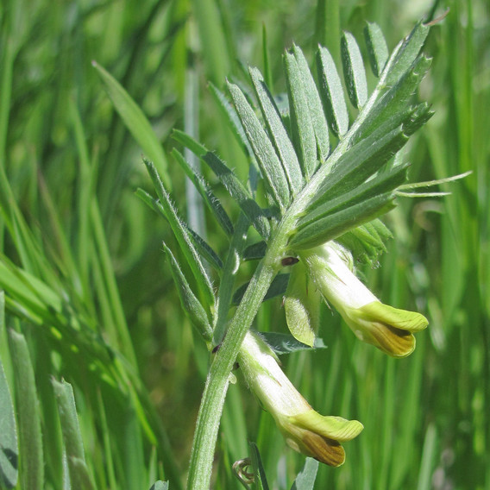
(1) Actual length of the pale yellow flower at (292,406), please.
Solution: 2 cm
